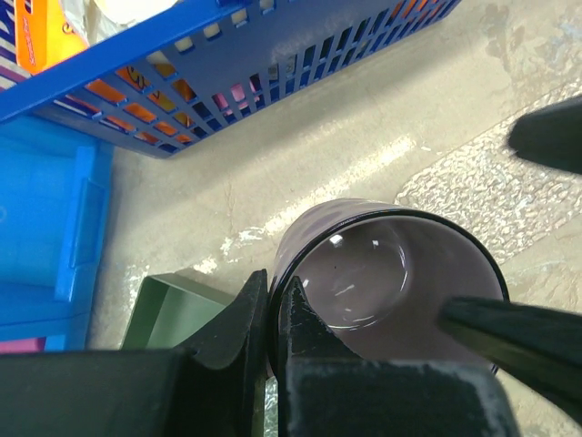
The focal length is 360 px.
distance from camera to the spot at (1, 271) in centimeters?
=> 33.3 centimeters
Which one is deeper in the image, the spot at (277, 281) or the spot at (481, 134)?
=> the spot at (481, 134)
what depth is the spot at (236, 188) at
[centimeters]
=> 34.5 centimeters
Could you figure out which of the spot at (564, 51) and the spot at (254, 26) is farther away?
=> the spot at (564, 51)
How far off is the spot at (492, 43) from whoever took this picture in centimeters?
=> 36.1 centimeters
